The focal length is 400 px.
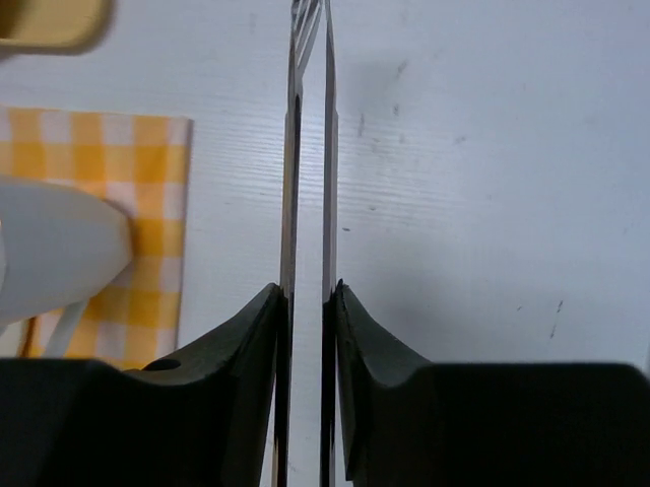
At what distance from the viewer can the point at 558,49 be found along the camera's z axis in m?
0.239

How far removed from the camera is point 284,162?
270 millimetres

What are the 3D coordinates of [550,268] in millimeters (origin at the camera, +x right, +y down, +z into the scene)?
(141, 12, 246)

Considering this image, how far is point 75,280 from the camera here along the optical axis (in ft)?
0.748

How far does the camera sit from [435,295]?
0.259 meters

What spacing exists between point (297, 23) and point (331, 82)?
47 millimetres

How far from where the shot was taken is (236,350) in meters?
0.085

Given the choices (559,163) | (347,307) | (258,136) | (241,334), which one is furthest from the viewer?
(258,136)

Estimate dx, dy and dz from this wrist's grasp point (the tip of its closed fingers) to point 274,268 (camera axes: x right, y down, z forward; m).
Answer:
(-0.029, -0.004, 0.126)

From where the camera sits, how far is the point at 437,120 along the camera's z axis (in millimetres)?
253

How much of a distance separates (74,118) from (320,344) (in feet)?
0.790

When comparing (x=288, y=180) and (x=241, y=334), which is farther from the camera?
(x=288, y=180)

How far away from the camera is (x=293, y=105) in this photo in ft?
0.878

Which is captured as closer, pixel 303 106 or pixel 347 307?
pixel 347 307

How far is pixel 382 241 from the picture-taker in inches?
10.34

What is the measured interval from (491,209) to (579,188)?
0.175 feet

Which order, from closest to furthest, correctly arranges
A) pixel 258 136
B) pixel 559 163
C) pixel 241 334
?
pixel 241 334
pixel 559 163
pixel 258 136

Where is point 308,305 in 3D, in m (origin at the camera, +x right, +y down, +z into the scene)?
(-0.012, 0.039, 0.273)

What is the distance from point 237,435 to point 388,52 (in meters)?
0.250

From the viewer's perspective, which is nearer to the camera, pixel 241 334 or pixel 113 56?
pixel 241 334

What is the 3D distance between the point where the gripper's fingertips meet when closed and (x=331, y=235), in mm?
121

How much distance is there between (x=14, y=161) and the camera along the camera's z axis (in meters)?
0.298

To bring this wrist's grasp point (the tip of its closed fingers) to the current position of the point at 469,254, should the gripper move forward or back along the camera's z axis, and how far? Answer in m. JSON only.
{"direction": "forward", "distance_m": 0.104}

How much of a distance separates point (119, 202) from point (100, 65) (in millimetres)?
103

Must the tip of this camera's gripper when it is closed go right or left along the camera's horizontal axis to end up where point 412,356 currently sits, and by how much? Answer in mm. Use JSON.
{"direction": "right", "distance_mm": 25}

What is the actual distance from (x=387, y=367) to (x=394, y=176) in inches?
7.92

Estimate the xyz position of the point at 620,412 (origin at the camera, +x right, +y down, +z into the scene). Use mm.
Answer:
(24, 13, 31)
